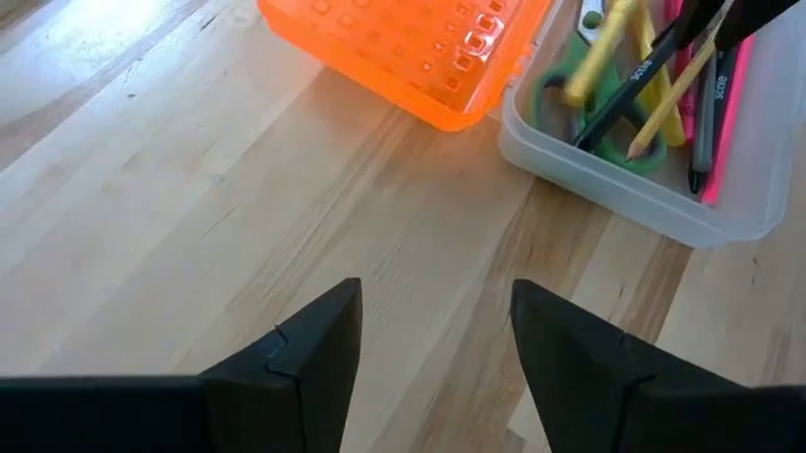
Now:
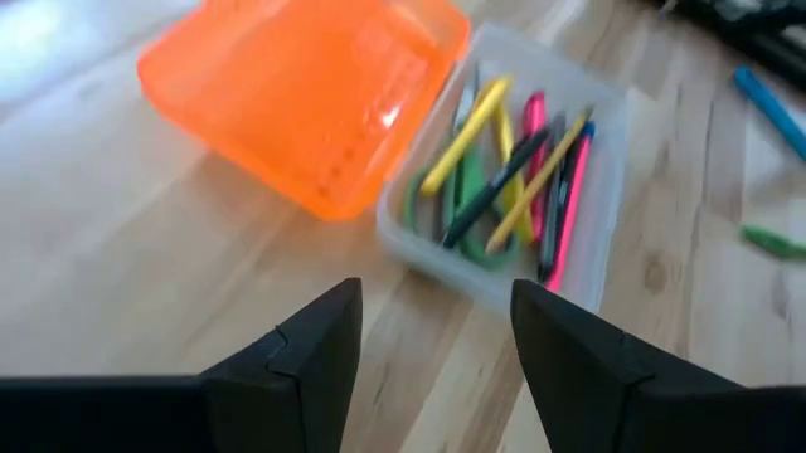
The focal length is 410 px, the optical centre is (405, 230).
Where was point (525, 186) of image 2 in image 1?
[673, 81]
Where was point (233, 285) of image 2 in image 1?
[358, 198]
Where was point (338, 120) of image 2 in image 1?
[449, 24]
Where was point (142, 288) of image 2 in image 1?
[276, 203]
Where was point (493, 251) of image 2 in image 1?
[635, 155]
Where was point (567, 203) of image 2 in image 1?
[726, 98]
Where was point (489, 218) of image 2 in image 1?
[628, 120]
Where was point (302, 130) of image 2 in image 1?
[413, 38]
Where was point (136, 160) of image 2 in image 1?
[257, 82]
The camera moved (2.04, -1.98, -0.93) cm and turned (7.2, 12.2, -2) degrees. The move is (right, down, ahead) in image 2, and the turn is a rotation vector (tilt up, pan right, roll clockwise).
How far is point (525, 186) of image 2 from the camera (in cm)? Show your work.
Same point in image 1: (673, 81)
Lens distortion: small
Without the rotation = (673, 81) rotated by (-7.2, -12.2, 2) degrees = (559, 156)
Disparity in x = 559 - 525 = 34 px
Pixels from centre = 559 - 405 = 154 px
Depth = (focal length * move right - pixels from centre * move ahead) / disparity = (410 * 2.04 - 154 * (-0.93)) / 34 = (836.4 - (-143.22)) / 34 = 979.62 / 34 = 28.8 cm
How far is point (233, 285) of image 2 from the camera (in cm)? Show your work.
Same point in image 1: (358, 198)
Lens distortion: small
Without the rotation = (358, 198) rotated by (-7.2, -12.2, 2) degrees = (266, 246)
Disparity in y = 246 - 285 = -39 px
Pixels from centre = 246 - 230 = 16 px
Depth = (focal length * move down - pixels from centre * move ahead) / disparity = (410 * (-1.98) - 16 * (-0.93)) / (-39) = (-811.8 - (-14.88)) / (-39) = -796.92 / (-39) = 20.4 cm
